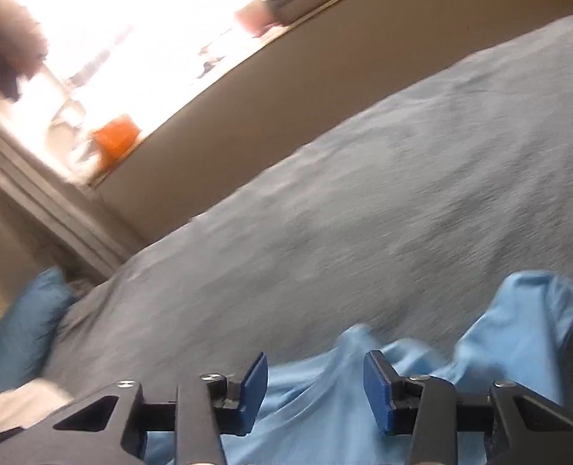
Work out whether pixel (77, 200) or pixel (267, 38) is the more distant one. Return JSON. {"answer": "pixel (77, 200)"}
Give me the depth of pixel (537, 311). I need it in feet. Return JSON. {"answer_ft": 0.6}
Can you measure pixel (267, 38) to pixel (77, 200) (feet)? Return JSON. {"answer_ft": 3.2}
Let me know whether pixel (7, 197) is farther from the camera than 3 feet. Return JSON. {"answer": true}
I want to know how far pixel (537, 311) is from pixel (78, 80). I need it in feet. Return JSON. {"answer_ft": 7.8}
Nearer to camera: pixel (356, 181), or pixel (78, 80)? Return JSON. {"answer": "pixel (356, 181)"}
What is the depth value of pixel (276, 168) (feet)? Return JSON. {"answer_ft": 2.2}
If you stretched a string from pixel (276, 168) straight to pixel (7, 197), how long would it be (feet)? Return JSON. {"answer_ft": 4.1}
